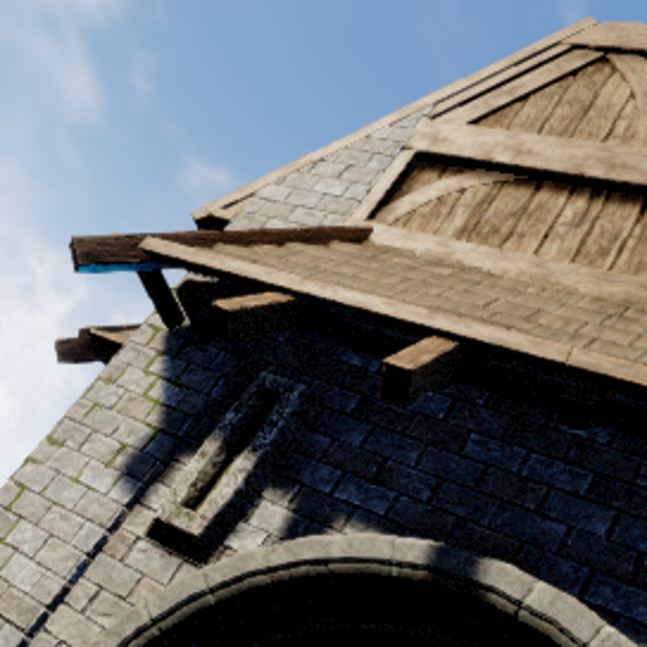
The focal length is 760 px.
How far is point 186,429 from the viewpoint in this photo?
4.90 meters

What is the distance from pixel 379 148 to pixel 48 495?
150 inches

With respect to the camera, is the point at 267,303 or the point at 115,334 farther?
the point at 115,334

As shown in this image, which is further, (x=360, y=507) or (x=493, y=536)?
(x=360, y=507)

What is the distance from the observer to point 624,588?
364 cm

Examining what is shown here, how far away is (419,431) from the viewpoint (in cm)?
455

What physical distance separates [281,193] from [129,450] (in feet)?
8.49

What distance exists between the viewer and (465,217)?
589 cm

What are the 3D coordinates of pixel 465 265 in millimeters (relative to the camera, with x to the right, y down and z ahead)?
(960, -358, 5400)

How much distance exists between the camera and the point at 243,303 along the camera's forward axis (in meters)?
4.23

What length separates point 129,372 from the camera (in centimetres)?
536

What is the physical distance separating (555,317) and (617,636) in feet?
5.88

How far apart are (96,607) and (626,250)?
4098mm

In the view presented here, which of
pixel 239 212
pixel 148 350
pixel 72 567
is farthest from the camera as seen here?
pixel 239 212

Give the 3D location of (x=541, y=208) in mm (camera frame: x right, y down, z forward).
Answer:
(1562, -783, 5783)

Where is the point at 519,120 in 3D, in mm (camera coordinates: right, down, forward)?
(1570, -1576, 6574)

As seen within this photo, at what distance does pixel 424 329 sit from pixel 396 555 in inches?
46.2

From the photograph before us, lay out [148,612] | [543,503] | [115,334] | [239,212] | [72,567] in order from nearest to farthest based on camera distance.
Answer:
1. [148,612]
2. [543,503]
3. [72,567]
4. [239,212]
5. [115,334]

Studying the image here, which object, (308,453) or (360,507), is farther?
(308,453)

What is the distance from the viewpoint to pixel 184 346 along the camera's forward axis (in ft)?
17.8

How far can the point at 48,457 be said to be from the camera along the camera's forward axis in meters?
4.96

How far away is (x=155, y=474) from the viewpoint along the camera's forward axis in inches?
186

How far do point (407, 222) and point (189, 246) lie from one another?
1.76 m
